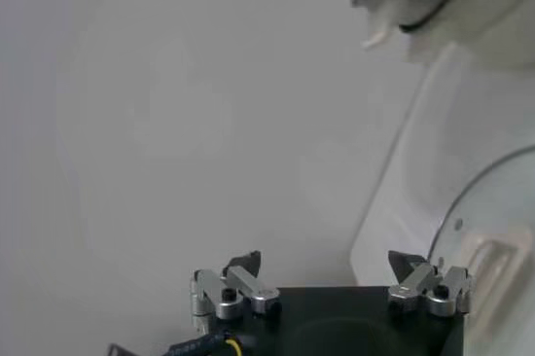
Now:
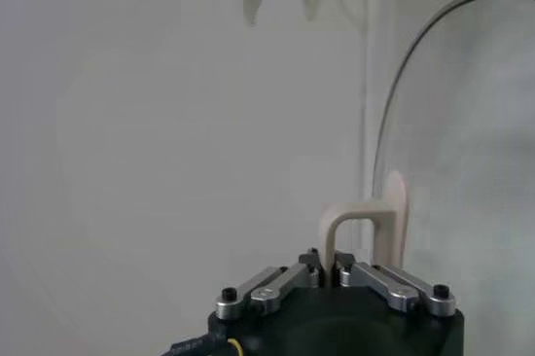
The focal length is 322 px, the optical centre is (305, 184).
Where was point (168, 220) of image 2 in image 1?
[203, 165]
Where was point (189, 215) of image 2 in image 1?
[222, 167]
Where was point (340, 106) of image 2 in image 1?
[382, 121]
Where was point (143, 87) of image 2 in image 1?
[224, 44]
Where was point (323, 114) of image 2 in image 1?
[366, 122]
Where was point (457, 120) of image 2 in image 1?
[488, 177]
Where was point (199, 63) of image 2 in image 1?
[280, 42]
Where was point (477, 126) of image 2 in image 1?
[502, 189]
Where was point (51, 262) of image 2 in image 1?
[87, 166]
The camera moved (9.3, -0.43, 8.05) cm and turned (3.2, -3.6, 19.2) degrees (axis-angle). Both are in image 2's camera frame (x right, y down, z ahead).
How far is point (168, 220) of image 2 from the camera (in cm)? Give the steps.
In image 1: (203, 165)
Lens distortion: small
With the camera's turn undone = (203, 165) rotated by (-3.2, 3.6, -19.2) degrees = (227, 214)
Parallax in x = 227 − 168 = 59 px
Pixels from centre = 227 − 305 = -78 px
Depth = (focal length × move right − pixels from centre × move ahead) ÷ parallax = (322 × 9.3 − (-78) × 8.05) ÷ 59 = (2994.6 − (-627.9)) ÷ 59 = 3622.5 ÷ 59 = 61.4 cm
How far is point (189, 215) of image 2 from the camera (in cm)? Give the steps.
In image 1: (222, 167)
Lens distortion: small
With the camera's turn undone = (222, 167) rotated by (-3.2, 3.6, -19.2) degrees = (245, 209)
Parallax in x = 245 − 189 = 56 px
Pixels from centre = 245 − 305 = -60 px
Depth = (focal length × move right − pixels from centre × move ahead) ÷ parallax = (322 × 9.3 − (-60) × 8.05) ÷ 56 = (2994.6 − (-483)) ÷ 56 = 3477.6 ÷ 56 = 62.1 cm
